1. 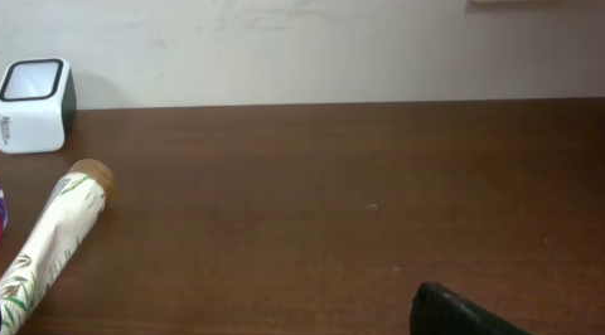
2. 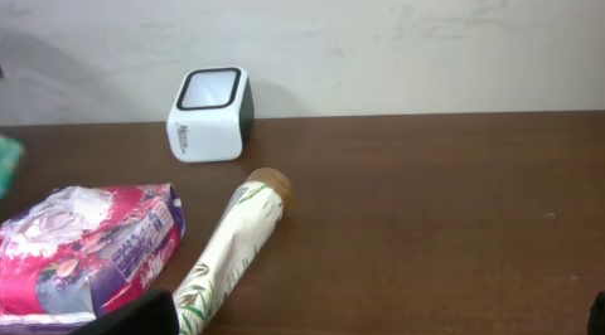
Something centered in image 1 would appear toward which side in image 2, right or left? right
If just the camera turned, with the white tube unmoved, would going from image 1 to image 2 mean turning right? no
